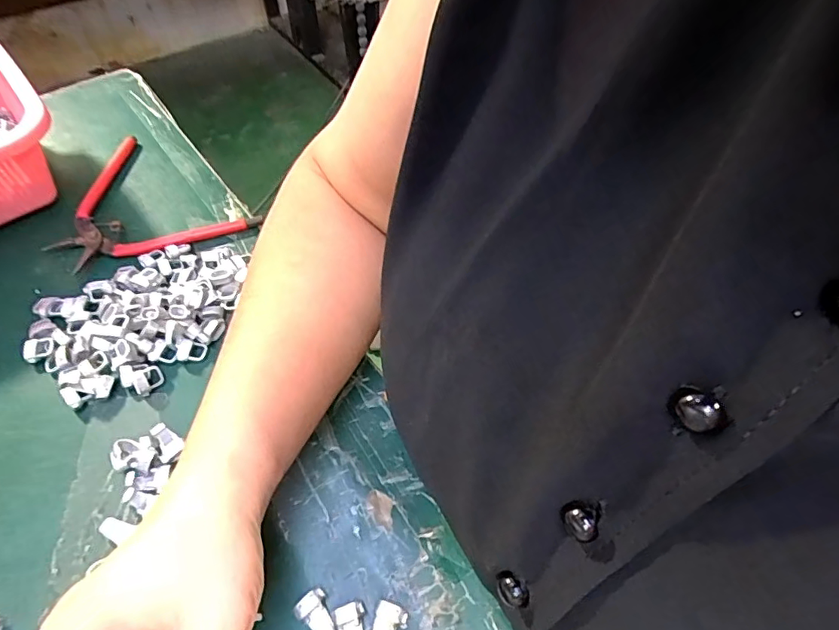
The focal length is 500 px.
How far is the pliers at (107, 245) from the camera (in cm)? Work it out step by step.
Edge pixels: (127, 136), (252, 229)
True size across the line of sight ≈ 11.9 cm
Apparent size = √((252 − 127)² + (229 − 136)²) = 156 px
Depth = focal length × true size / apparent size = 500 × 11.9 / 156 = 38.1 cm
